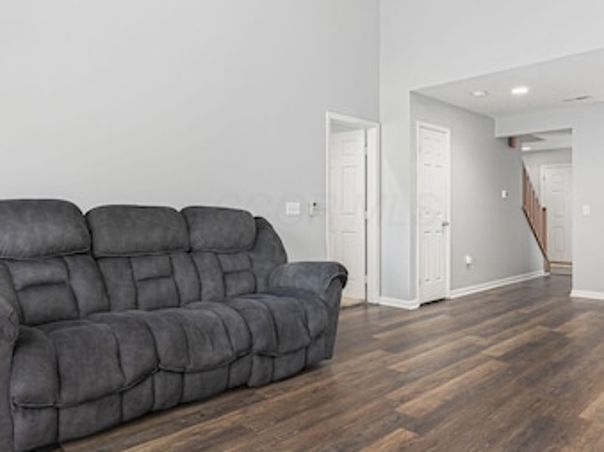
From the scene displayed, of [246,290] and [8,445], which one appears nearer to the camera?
[8,445]

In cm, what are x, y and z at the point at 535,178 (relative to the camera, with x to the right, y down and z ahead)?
(438, -89, 899)

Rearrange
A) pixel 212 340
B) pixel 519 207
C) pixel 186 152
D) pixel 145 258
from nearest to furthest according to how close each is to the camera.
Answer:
pixel 212 340 < pixel 145 258 < pixel 186 152 < pixel 519 207

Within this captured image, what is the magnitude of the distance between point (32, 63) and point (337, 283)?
2.35m

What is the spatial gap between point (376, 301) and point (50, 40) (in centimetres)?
385

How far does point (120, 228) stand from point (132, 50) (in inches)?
52.1

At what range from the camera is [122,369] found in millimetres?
2330

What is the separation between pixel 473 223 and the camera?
20.0 feet

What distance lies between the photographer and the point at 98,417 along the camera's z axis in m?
2.30

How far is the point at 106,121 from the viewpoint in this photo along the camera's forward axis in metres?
3.38

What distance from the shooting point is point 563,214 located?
28.6 ft

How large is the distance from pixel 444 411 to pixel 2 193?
109 inches

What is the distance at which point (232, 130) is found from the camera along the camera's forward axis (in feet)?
13.3

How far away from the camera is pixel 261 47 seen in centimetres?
424

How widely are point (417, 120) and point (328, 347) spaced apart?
2.97 meters

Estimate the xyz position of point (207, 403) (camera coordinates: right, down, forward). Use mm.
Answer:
(-498, 946, 2707)

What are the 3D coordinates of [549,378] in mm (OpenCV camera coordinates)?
(1509, 920, 2956)

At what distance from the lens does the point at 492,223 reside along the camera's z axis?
6.47 metres

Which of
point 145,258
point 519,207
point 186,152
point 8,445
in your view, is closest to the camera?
point 8,445

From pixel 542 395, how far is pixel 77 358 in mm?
2373

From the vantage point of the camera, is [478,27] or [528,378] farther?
[478,27]

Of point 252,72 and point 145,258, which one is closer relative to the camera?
point 145,258

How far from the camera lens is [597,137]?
547cm
